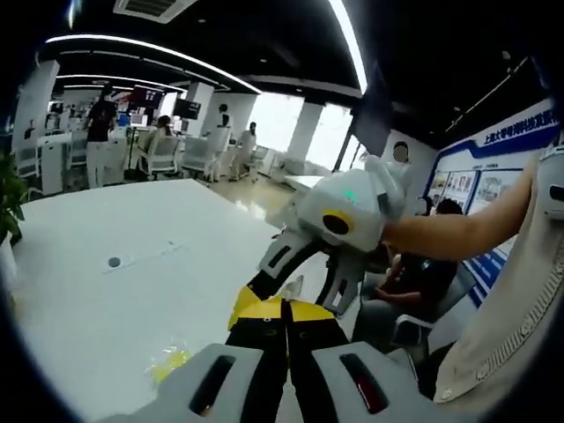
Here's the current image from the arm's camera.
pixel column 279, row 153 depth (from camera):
194.5 in
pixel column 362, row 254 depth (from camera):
6.4 in
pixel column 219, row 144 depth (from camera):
130.6 in
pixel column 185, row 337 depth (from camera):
10.8 in
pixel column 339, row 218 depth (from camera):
5.2 in
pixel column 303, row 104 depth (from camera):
183.6 in
